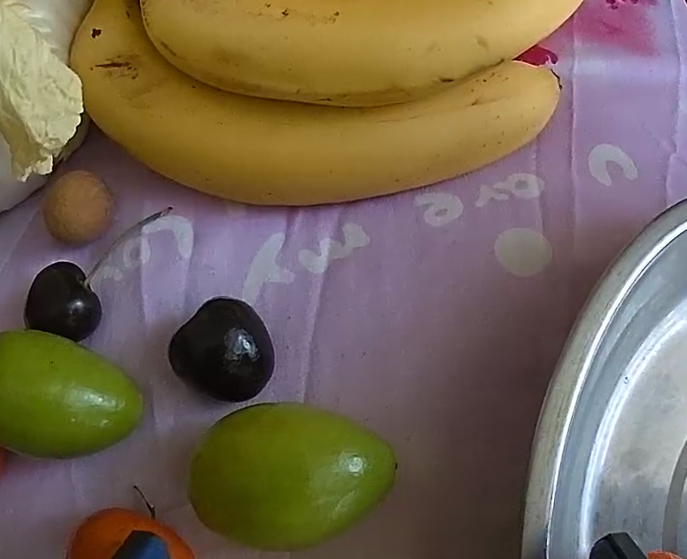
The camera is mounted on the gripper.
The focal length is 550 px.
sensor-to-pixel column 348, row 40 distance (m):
0.139
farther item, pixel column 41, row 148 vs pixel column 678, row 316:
pixel column 678, row 316
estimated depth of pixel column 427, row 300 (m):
0.166
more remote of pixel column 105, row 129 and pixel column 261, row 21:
pixel column 105, row 129
